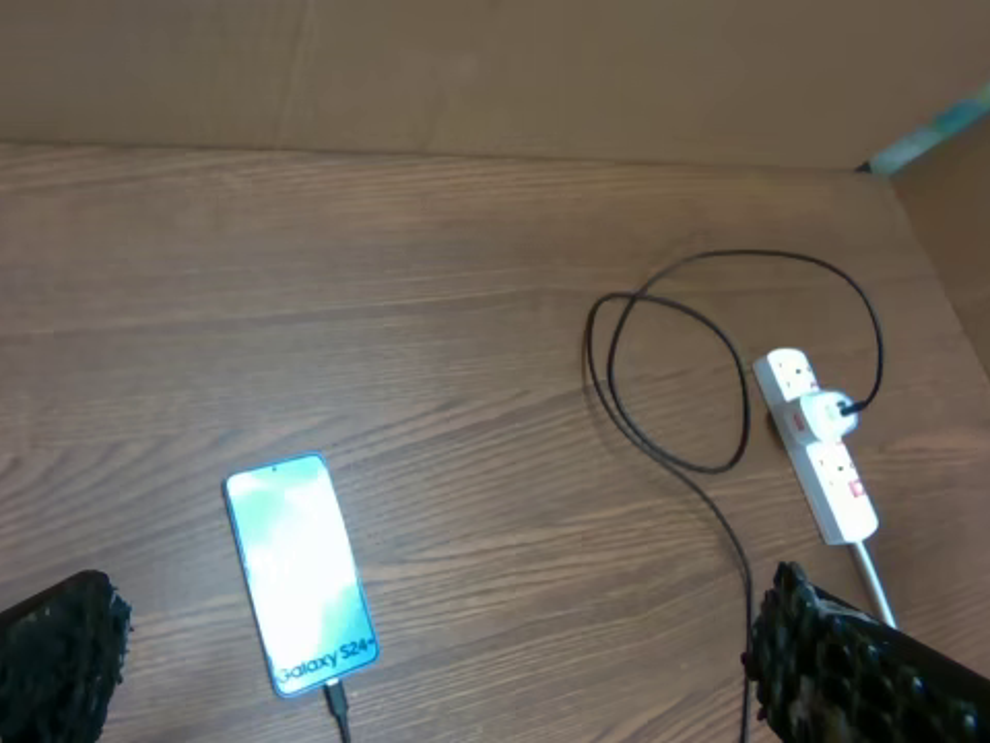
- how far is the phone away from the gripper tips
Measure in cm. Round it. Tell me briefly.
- Close to 41 cm.
